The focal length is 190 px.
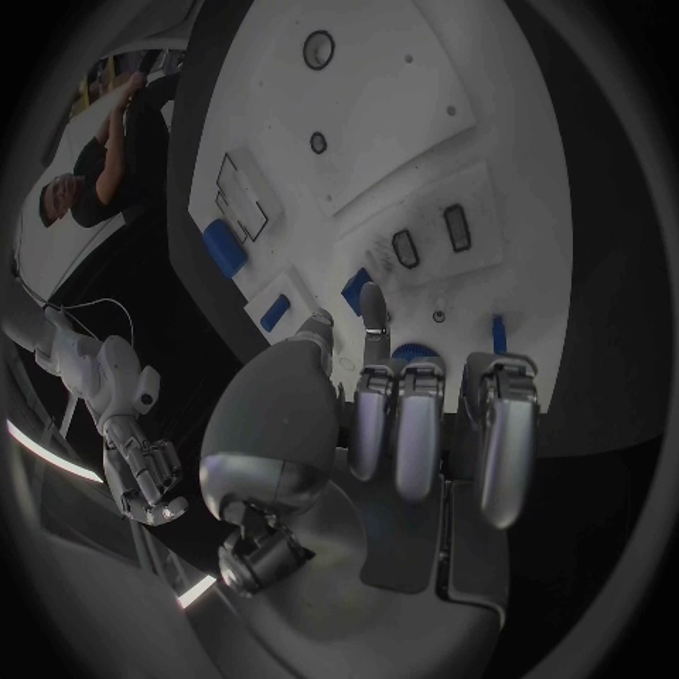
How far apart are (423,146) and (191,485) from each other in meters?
1.53

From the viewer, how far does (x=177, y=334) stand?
3.187 ft

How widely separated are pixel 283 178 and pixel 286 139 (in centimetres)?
2.9

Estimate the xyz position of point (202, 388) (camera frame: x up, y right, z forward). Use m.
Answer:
(-0.251, -0.933, 1.058)

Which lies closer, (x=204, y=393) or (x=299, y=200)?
(x=299, y=200)

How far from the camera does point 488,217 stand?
0.08m

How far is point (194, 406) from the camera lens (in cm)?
102.3

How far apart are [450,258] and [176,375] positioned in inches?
57.19

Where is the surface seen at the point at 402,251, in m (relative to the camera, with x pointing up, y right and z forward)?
(0.050, 0.041, 0.123)

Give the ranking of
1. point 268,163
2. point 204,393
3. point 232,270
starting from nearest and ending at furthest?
point 268,163 → point 232,270 → point 204,393

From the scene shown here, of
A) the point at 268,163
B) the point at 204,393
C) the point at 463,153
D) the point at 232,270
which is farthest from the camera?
the point at 204,393

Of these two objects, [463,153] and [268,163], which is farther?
[268,163]

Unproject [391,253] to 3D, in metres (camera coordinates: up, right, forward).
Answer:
(0.050, 0.034, 0.129)

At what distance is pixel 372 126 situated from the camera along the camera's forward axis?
8.2 cm

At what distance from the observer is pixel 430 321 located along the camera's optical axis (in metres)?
0.16

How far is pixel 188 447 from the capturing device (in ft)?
3.07

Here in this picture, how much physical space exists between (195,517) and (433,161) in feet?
5.12

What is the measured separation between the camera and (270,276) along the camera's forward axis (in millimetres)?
225

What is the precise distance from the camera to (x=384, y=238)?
12.4 centimetres

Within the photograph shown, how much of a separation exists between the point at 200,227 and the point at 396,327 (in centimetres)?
31.2

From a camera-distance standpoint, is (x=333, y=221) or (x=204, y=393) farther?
(x=204, y=393)

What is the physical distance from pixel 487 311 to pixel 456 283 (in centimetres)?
3.2

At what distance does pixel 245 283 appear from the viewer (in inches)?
10.44
